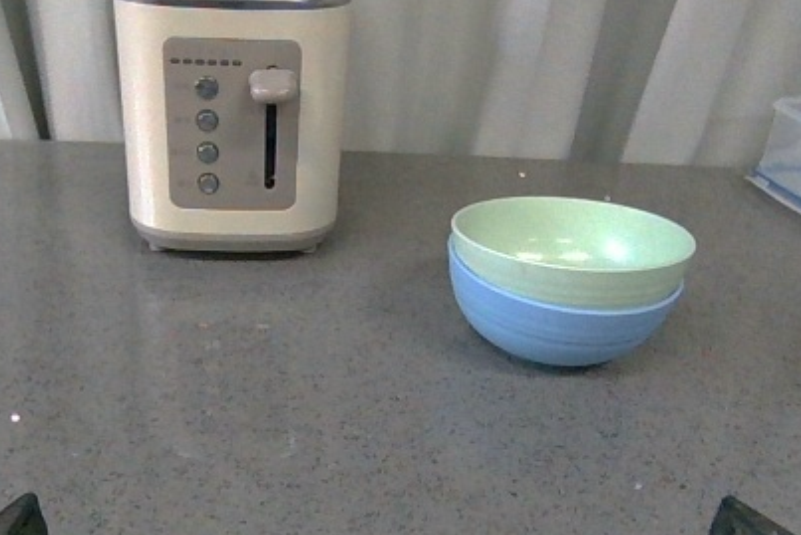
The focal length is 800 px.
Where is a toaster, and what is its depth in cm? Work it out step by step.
Position in the image: (231, 32)
Opposite edges: (122, 97), (342, 97)
Apparent size = 342 − 122 = 220 px
Real size ≈ 14.3 cm
Depth = focal length × real size ÷ apparent size = 800 × 14.3 ÷ 220 = 52.0 cm
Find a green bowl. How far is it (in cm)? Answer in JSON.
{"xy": [567, 251], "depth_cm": 51.3}
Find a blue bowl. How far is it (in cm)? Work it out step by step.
Position in the image: (549, 335)
Opposite edges: (455, 296), (652, 331)
Apparent size = √((652 − 455)² + (331 − 296)²) = 200 px
Real size ≈ 10.9 cm
Depth = focal length × real size ÷ apparent size = 800 × 10.9 ÷ 200 = 43.6 cm
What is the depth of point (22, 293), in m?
0.531
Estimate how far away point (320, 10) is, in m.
0.483
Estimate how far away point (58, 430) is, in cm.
40.6
